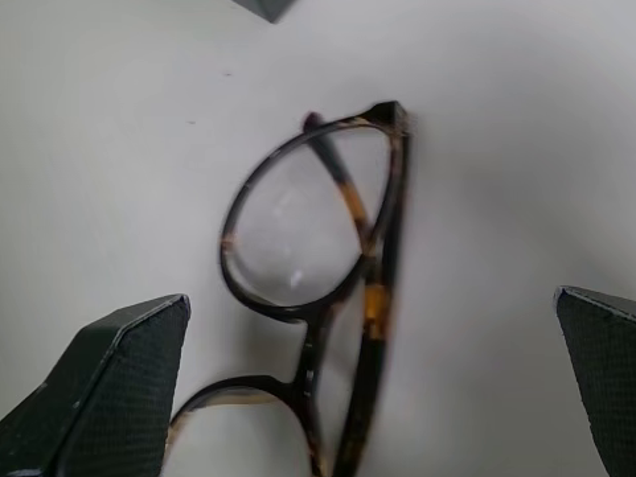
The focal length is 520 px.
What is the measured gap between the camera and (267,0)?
156 mm

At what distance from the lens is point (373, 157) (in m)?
0.144

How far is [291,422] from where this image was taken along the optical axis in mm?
124

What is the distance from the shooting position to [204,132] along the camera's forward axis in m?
0.152

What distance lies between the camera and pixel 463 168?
14.0 cm

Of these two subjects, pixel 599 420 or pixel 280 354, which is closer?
pixel 599 420

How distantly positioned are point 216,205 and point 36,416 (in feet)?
0.293

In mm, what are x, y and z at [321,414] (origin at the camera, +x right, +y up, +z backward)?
(1, -42, -123)

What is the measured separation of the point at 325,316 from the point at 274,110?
0.062 metres

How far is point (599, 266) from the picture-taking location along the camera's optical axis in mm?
126

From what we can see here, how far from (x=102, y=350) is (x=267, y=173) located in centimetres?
8.5

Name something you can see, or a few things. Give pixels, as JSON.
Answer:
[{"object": "glasses", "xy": [308, 385]}]

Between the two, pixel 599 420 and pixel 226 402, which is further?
pixel 226 402

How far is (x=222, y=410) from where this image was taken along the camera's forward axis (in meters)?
0.126

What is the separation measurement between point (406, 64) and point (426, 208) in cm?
4.5

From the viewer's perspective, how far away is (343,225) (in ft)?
0.455

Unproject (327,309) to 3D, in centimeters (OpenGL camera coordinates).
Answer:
(0.2, -1.8, -13.2)
